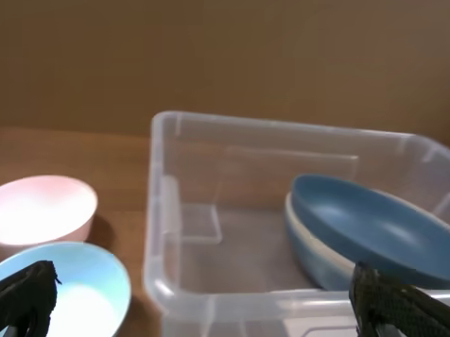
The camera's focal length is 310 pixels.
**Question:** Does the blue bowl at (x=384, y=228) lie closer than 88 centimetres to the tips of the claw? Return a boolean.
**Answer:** true

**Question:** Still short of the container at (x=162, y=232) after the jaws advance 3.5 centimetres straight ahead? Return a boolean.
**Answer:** true

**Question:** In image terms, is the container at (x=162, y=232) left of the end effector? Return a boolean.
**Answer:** true

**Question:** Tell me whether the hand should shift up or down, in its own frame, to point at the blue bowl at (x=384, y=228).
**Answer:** down

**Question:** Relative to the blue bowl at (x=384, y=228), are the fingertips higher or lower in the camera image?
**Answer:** lower

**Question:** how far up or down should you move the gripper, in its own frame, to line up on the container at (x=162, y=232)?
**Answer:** down 4.5 centimetres

